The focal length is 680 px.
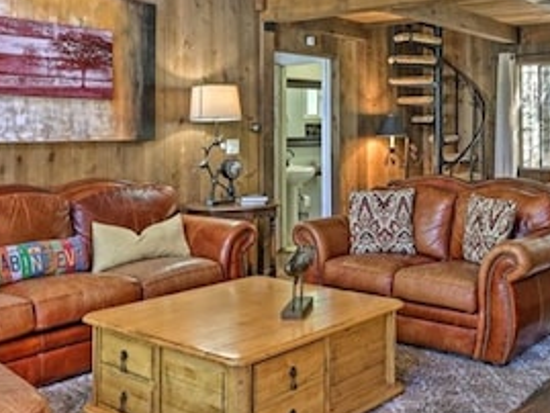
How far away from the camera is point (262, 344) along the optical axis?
2.67m

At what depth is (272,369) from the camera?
2.69 meters

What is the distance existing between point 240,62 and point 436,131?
2.41 meters

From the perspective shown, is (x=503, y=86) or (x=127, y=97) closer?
(x=127, y=97)

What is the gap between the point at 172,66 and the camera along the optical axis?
17.7 ft

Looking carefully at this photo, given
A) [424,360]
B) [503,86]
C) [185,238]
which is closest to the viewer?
[424,360]

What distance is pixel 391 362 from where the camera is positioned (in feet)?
10.6

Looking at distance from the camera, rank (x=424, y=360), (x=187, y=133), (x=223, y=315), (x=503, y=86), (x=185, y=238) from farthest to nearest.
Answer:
1. (x=503, y=86)
2. (x=187, y=133)
3. (x=185, y=238)
4. (x=424, y=360)
5. (x=223, y=315)

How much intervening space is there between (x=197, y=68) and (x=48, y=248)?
1.97m

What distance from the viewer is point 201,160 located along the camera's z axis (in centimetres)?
560

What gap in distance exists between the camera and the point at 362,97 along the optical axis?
693cm

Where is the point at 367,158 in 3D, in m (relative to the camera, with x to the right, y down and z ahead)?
(0.95, -0.50, 6.97)

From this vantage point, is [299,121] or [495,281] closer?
[495,281]

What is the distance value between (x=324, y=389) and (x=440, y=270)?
127cm

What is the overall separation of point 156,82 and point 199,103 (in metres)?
0.36

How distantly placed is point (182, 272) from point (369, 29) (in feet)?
12.4

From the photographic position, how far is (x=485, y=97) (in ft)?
23.9

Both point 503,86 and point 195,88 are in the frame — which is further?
point 503,86

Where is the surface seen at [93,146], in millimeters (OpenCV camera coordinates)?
(-1198, -426, 5012)

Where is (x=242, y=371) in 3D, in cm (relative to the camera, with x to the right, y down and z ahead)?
(-10, 59, 259)

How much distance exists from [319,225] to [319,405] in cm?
179

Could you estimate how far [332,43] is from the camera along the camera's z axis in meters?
6.53

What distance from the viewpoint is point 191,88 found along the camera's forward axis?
18.0 ft
